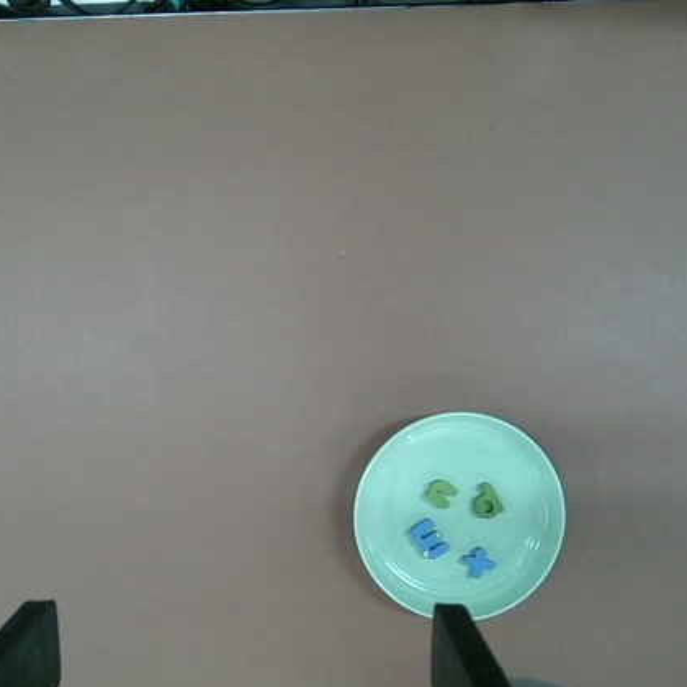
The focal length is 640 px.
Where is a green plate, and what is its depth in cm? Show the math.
Location: (466, 450)
Opposite edges: (354, 515), (565, 515)
Size in pixels = 565 - 354 = 211 px
True size: about 19.9 cm
Distance = focal length * true size / size in pixels = 640 * 19.9 / 211 = 60.4 cm
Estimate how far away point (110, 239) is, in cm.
62.1
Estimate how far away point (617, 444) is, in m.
0.62
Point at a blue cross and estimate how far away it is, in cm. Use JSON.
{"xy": [473, 560], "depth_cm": 61.3}
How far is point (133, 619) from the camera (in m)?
0.63
